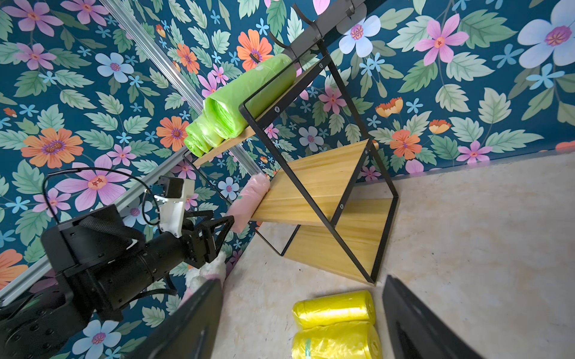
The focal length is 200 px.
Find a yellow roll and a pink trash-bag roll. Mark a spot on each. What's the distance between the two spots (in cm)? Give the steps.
Yellow roll: at (342, 340), depth: about 29.4 cm
Pink trash-bag roll: at (242, 208), depth: about 45.4 cm
Difference in the image plane: about 24.5 cm
Depth difference = 45.4 - 29.4 = 16.0 cm
Distance = sqrt(difference in the image plane^2 + depth difference^2) = sqrt(24.5^2 + 16.0^2) = 29.3 cm
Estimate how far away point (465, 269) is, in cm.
31.2
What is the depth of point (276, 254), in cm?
61.4
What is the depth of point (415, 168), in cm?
53.9
